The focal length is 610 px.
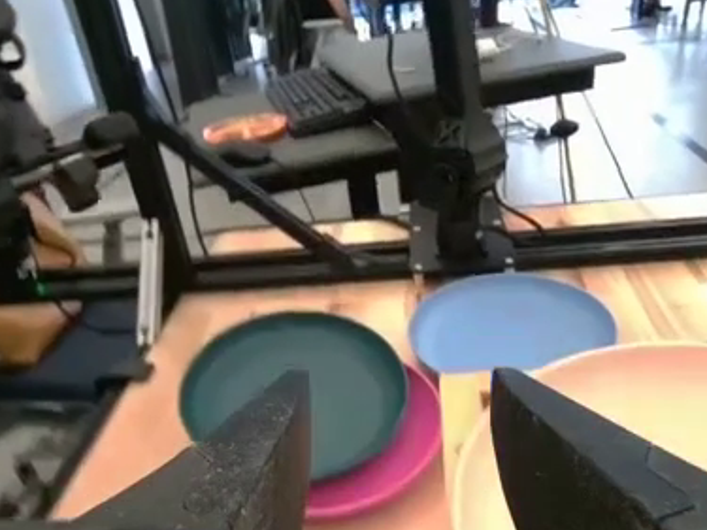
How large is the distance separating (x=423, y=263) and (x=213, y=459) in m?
0.67

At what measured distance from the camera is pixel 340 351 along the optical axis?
574 millimetres

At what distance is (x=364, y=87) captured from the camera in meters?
1.13

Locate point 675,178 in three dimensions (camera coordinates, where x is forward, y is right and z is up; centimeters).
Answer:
(288.8, 150.8, 40.4)

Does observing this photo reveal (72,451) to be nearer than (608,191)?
Yes

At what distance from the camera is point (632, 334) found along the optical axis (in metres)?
0.61

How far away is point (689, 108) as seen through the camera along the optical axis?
3720mm

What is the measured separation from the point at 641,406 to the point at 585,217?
60.0 cm

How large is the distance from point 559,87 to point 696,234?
1.524ft

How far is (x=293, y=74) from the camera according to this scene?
1.49m

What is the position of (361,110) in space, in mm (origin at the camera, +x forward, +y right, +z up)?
(1143, 14, 284)

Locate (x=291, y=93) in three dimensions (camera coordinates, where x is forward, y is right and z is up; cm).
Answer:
(132.8, -13.4, 36.6)

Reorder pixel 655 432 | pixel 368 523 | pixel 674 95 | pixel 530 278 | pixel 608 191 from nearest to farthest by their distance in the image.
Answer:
pixel 655 432 → pixel 368 523 → pixel 530 278 → pixel 608 191 → pixel 674 95

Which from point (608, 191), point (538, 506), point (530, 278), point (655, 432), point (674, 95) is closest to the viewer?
point (538, 506)

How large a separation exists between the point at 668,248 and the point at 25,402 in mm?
1123

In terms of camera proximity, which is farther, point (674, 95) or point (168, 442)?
point (674, 95)

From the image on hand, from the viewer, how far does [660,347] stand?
0.28m

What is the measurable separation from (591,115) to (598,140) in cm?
42.0

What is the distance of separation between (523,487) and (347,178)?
99.5cm

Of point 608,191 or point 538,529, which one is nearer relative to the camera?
point 538,529

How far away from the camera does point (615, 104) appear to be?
154.21 inches

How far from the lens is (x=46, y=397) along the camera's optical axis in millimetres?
1143

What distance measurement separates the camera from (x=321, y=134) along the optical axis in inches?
44.64
